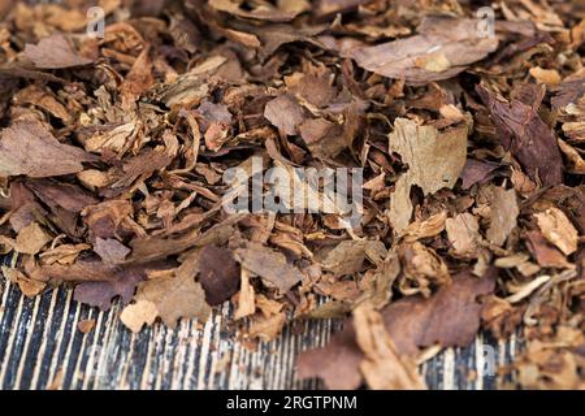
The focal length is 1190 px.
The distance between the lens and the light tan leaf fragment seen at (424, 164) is 15.5cm.
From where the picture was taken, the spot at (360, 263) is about 15.1cm away.
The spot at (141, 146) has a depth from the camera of 15.9cm.
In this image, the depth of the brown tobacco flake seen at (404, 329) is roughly 14.2cm.
